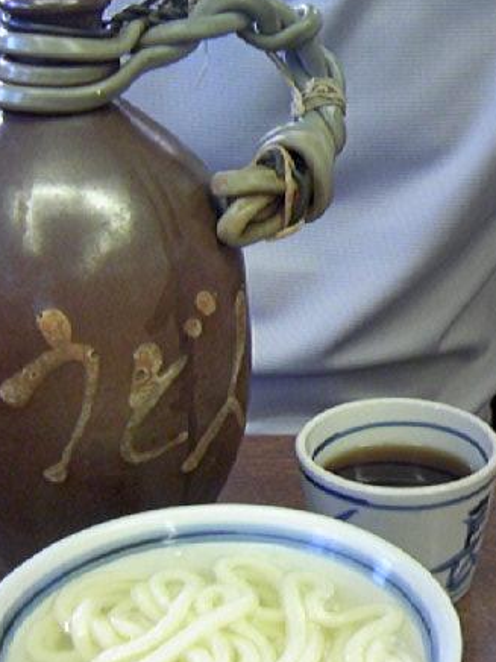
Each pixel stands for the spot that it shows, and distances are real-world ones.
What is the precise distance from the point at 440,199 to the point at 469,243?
0.08 meters

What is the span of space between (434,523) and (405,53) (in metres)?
0.57

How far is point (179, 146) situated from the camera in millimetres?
733

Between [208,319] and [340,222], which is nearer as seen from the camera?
[208,319]

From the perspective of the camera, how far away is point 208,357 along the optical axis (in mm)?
711

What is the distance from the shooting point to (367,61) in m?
1.14

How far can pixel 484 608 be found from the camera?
0.75 m

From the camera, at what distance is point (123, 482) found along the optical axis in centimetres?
71

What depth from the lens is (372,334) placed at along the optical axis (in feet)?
3.83

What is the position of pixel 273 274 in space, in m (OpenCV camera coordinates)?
(0.02, -0.05, 1.14)

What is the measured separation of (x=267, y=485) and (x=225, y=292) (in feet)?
0.72

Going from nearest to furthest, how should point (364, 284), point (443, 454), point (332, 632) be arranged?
point (332, 632)
point (443, 454)
point (364, 284)

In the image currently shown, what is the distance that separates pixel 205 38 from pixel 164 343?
0.58ft

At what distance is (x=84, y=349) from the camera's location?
26.3 inches

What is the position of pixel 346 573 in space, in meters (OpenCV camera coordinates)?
(0.05, 0.13, 0.65)

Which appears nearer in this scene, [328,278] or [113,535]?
[113,535]

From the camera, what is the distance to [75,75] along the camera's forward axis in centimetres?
68

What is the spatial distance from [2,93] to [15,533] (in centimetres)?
26

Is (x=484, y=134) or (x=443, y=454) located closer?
(x=443, y=454)

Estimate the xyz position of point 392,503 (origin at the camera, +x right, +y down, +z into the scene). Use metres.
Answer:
(0.08, 0.10, 0.70)

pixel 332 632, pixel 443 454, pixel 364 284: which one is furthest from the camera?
pixel 364 284

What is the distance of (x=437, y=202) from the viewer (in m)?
1.15

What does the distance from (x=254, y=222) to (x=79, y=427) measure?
0.51 feet
